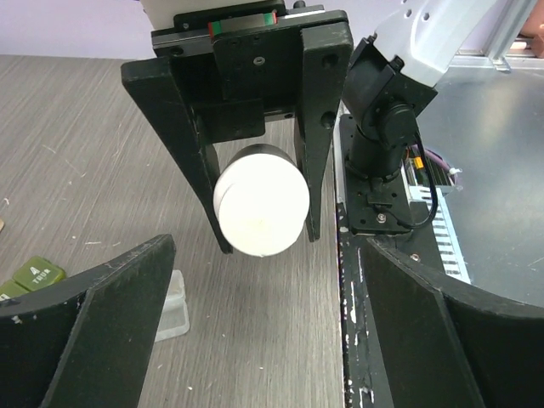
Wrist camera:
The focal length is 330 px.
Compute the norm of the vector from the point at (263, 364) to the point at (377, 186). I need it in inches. Somewhere around 9.1 in.
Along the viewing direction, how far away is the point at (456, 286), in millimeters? Around 90 mm.
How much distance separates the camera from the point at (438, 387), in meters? Roughly 0.084 m from the viewpoint.
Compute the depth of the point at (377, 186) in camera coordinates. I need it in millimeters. The depth is 391 mm.
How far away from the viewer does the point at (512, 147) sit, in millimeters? 447 mm or so.
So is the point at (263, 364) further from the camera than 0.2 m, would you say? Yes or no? Yes
